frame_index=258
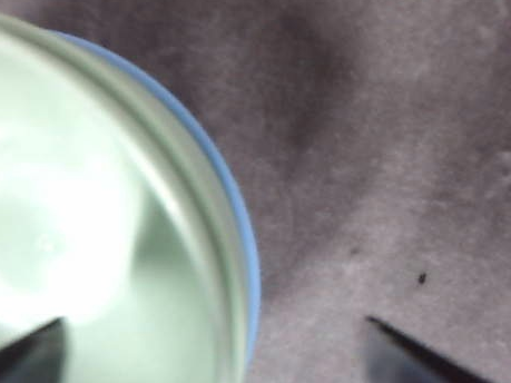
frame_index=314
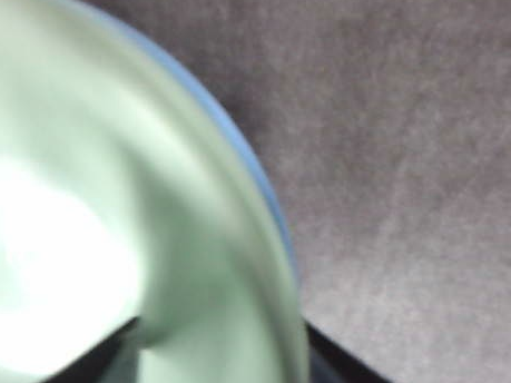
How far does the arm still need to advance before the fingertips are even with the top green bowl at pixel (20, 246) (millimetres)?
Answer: ~25mm.
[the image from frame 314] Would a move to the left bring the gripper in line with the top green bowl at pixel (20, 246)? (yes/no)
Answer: Yes.
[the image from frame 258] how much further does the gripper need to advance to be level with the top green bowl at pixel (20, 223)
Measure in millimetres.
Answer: ~45mm.
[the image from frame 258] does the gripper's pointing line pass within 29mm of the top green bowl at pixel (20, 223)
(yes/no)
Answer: No.
